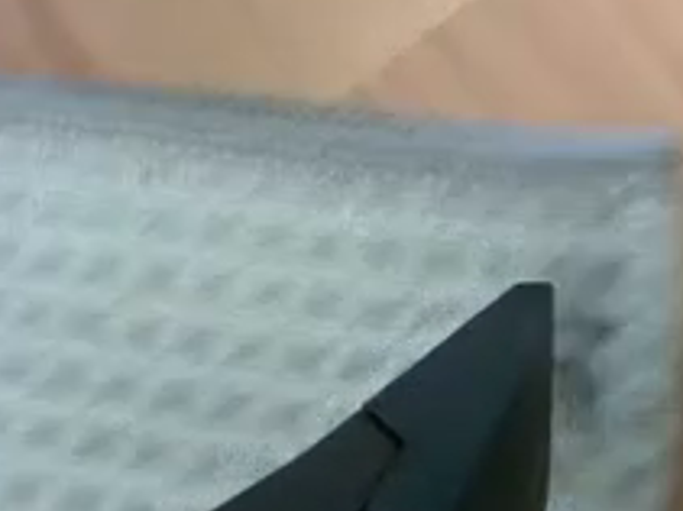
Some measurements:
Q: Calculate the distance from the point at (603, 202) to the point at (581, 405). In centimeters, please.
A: 2.2
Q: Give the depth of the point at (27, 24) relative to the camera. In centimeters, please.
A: 15.0
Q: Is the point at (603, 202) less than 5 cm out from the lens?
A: no
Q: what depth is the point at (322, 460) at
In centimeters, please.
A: 7.1
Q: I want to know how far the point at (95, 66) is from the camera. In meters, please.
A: 0.143
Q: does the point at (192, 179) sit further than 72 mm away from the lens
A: yes
